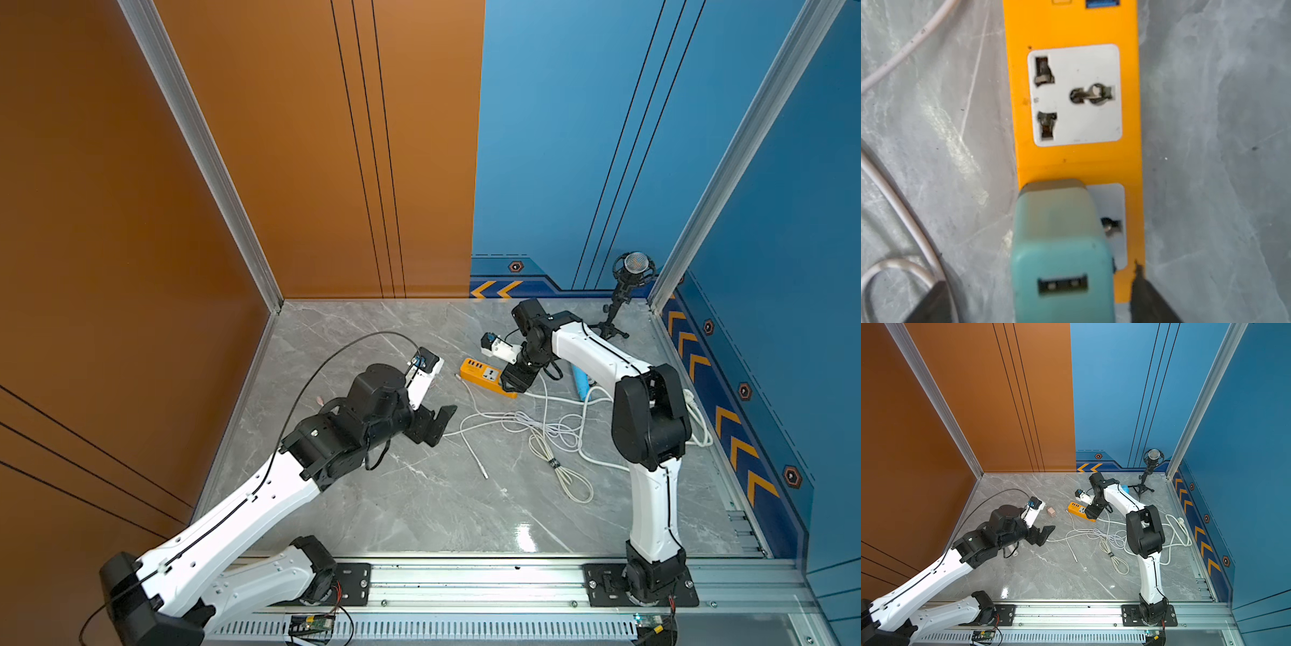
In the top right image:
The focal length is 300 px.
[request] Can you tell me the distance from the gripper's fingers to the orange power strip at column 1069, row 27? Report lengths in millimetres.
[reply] 86 mm.
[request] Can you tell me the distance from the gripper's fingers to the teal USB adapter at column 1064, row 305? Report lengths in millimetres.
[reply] 22 mm.
